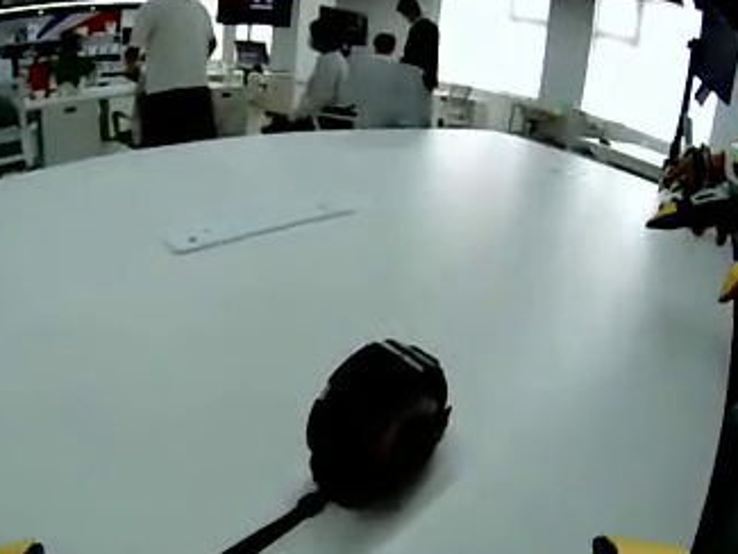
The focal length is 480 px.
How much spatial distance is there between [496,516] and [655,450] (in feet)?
0.55

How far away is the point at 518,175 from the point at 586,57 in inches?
197.88

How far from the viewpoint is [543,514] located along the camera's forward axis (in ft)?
0.87

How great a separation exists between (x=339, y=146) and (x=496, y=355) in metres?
0.88

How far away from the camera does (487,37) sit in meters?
5.79

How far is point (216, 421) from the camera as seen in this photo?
309 mm

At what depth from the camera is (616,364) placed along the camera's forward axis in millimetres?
432

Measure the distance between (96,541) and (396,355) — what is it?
201mm

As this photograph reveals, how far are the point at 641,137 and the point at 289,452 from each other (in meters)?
5.60

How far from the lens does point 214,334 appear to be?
40.1 centimetres

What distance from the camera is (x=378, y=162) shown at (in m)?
1.07

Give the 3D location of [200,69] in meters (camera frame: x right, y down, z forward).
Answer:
(-1.039, -1.333, 2.729)

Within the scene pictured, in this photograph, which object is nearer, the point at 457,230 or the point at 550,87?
the point at 457,230

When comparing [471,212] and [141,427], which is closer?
[141,427]

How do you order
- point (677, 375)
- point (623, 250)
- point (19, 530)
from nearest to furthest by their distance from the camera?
point (19, 530)
point (677, 375)
point (623, 250)

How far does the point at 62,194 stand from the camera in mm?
709

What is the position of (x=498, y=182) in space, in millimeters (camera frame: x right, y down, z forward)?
(291, -214, 1046)

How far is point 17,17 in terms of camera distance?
4.95 meters

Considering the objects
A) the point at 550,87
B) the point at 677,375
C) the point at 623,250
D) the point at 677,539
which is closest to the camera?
the point at 677,539

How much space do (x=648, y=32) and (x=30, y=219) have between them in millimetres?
6026

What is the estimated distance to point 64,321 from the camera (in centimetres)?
38.5

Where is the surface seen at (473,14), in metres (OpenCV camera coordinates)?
(1.454, -3.596, 5.807)

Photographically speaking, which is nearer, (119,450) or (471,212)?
(119,450)
